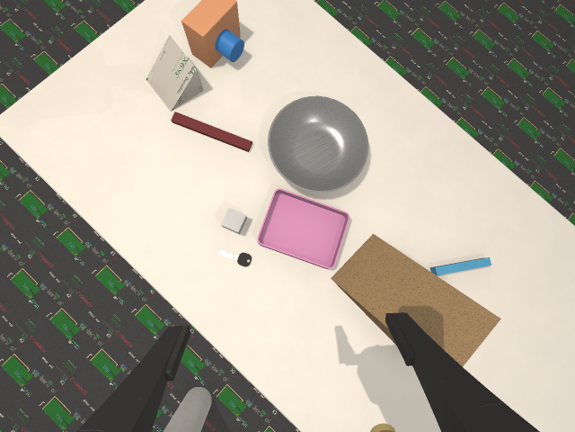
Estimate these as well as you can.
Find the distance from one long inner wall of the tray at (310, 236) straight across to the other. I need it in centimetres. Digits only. 8
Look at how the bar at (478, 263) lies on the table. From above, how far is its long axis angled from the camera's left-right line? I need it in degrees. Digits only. 10
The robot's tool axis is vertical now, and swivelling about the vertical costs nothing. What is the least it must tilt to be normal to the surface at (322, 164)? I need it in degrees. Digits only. 0
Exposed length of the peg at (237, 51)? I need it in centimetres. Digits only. 3
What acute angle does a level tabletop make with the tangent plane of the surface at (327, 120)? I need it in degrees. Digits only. 37
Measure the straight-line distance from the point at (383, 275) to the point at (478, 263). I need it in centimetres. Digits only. 16
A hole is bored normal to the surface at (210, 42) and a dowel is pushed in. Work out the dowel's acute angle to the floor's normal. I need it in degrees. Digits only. 90
